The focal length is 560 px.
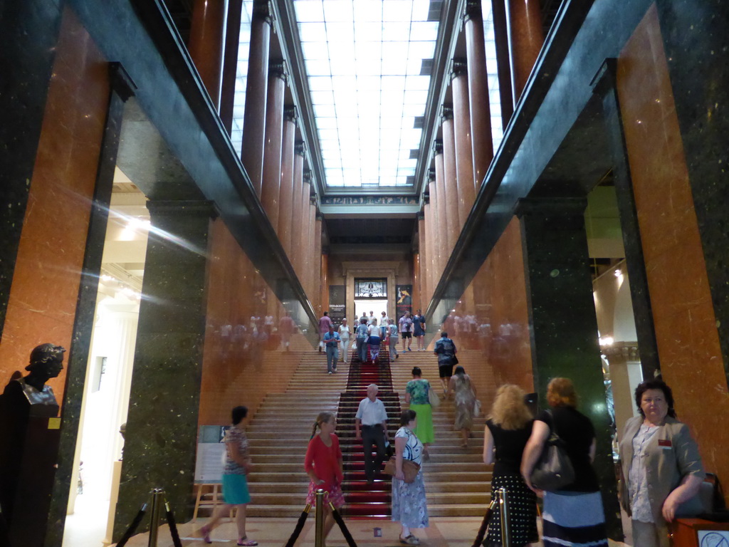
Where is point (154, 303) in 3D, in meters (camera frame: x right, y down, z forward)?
(-2.91, 0.41, 7.76)

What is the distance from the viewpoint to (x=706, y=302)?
3678 millimetres

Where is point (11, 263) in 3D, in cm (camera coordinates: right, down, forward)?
(-227, -6, 360)

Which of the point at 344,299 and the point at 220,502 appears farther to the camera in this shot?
the point at 344,299

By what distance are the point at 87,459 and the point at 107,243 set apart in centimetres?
756

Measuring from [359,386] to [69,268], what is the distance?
8664 millimetres

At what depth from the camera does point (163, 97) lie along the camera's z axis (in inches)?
253

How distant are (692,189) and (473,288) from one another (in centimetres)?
801

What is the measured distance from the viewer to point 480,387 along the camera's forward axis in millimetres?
10477

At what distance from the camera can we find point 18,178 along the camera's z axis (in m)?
3.69

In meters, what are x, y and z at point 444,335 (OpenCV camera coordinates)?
(1.58, 1.23, 11.06)

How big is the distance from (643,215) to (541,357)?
3.05 m

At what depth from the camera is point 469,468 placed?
8.08 meters

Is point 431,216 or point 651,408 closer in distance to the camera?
point 651,408

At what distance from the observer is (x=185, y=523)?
261 inches

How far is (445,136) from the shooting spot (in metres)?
17.3

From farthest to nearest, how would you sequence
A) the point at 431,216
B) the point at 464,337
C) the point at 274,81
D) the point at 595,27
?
the point at 431,216
the point at 274,81
the point at 464,337
the point at 595,27

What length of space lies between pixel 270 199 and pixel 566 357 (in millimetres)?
8402

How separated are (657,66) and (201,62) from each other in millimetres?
6616

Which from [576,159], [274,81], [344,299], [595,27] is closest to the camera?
[595,27]

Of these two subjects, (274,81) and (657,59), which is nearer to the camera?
(657,59)

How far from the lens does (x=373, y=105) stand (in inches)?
746

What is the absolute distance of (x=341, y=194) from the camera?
26547 mm
